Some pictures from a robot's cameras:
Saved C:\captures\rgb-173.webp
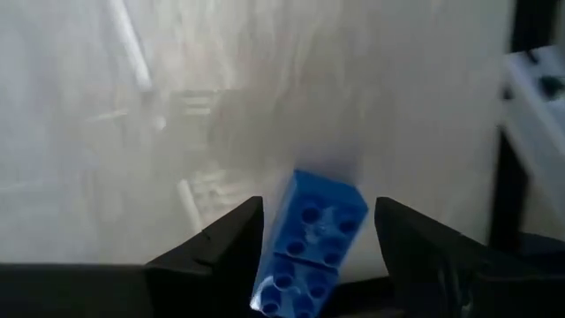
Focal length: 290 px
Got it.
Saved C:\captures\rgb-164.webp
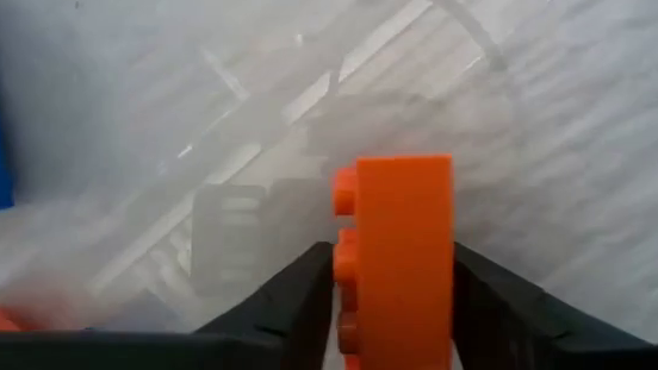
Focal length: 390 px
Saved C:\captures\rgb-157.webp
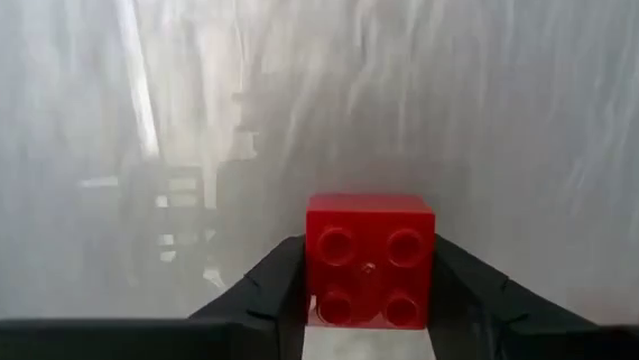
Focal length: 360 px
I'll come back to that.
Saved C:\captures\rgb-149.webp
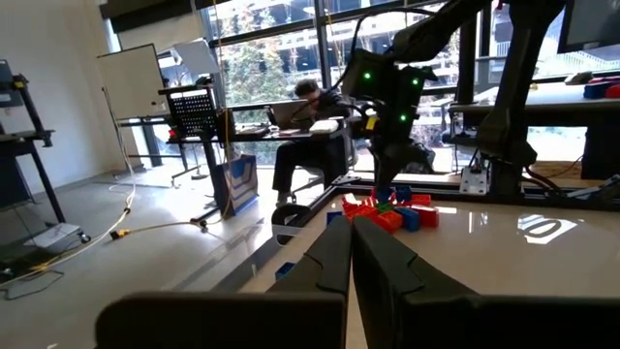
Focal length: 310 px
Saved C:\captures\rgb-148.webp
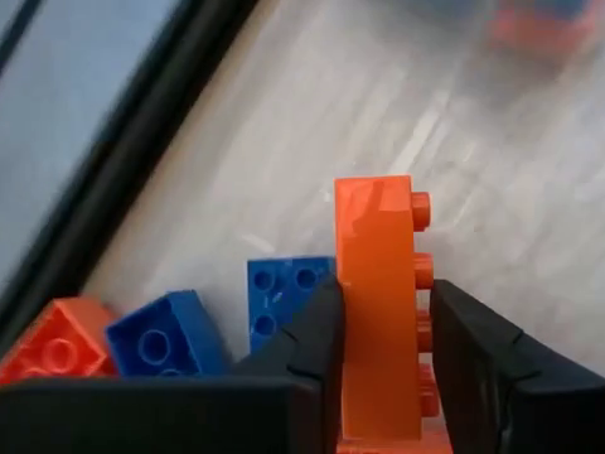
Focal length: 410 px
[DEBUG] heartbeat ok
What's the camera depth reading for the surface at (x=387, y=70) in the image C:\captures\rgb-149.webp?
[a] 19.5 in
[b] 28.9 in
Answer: [a]
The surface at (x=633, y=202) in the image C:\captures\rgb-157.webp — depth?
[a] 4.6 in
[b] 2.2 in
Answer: [a]
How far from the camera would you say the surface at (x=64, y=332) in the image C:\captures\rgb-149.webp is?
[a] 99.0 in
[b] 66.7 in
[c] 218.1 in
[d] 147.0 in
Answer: [b]
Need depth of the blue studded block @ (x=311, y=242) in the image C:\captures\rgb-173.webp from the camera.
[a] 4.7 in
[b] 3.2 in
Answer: [a]
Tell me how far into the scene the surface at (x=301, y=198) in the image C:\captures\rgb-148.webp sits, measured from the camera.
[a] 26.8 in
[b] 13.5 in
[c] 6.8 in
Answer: [c]
